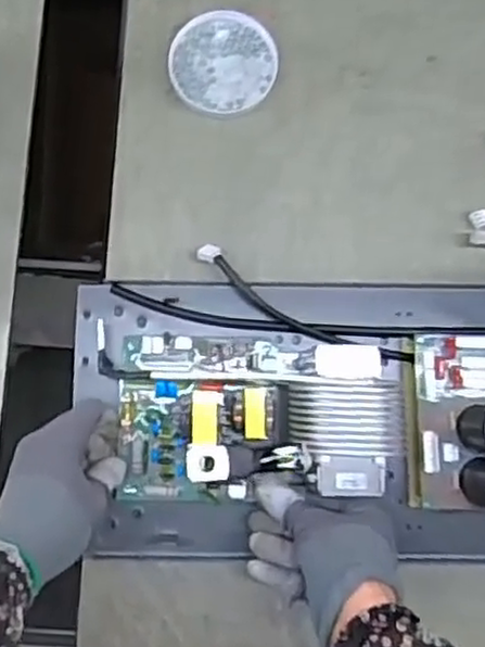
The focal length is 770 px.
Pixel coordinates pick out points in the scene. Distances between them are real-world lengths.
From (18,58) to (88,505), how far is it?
361 mm

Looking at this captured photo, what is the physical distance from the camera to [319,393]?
0.53 metres

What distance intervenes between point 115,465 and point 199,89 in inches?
11.94

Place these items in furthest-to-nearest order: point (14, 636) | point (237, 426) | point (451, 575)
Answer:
1. point (451, 575)
2. point (237, 426)
3. point (14, 636)

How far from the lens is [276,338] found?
59.5 centimetres

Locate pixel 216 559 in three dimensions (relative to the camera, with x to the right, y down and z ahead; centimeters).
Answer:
(-2.0, 16.7, 57.0)

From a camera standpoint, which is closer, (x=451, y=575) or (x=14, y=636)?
(x=14, y=636)

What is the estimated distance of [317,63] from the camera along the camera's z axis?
2.092 feet

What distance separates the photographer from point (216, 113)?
0.61m

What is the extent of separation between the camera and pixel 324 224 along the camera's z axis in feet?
2.06

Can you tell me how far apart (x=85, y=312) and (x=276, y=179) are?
18.9cm

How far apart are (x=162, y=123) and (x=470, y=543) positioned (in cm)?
39.8

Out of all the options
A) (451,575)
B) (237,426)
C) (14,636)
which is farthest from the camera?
(451,575)

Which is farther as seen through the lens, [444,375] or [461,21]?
[461,21]

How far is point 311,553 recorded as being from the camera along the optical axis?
1.694 ft

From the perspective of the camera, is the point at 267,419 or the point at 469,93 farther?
the point at 469,93

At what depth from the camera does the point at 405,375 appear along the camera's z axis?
59.9cm

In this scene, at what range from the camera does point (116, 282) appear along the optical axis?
0.58 m

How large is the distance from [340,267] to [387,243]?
43 mm

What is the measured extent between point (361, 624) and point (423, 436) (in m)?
0.16

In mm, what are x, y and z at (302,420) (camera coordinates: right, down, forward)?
(39, 64, 532)

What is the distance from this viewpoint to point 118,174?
0.60 meters

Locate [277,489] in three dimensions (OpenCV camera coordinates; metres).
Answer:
(0.024, 0.115, 0.562)
